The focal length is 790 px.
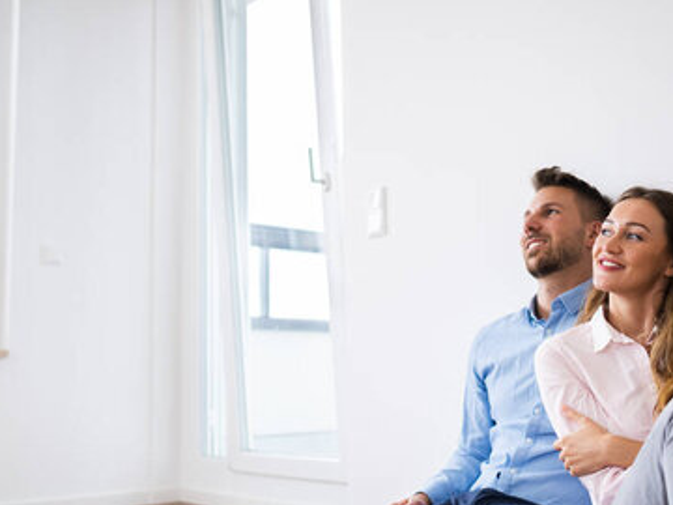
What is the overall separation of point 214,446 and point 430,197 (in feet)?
5.85

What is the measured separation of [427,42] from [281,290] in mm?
1211

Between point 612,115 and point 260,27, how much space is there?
6.35 ft

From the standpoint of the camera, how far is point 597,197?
172cm

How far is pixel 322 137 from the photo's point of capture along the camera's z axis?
2857 mm

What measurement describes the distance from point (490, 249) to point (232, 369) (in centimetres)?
157

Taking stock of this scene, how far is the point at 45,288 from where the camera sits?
11.1 feet

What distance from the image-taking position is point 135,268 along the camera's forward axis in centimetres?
365

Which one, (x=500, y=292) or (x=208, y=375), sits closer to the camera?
(x=500, y=292)

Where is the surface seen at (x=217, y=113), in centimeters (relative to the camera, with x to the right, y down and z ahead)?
(-50, -59, 348)

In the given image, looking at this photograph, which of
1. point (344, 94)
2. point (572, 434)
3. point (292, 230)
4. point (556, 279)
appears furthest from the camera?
point (292, 230)

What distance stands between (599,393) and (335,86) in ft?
5.93

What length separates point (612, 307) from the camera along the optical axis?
1.43m

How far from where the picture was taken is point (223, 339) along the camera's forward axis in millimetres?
3327

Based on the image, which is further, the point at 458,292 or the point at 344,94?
the point at 344,94

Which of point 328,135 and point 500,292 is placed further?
point 328,135

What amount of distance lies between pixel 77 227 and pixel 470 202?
6.60 ft

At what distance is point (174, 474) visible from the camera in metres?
3.61

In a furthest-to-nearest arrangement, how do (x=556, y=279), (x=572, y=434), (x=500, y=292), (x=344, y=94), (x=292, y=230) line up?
(x=292, y=230), (x=344, y=94), (x=500, y=292), (x=556, y=279), (x=572, y=434)

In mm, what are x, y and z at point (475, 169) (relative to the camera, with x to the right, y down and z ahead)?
(373, -222, 2104)

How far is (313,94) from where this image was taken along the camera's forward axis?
295 cm

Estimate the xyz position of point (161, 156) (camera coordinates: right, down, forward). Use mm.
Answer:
(-799, -441, 3762)

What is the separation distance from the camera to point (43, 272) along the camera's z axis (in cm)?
338
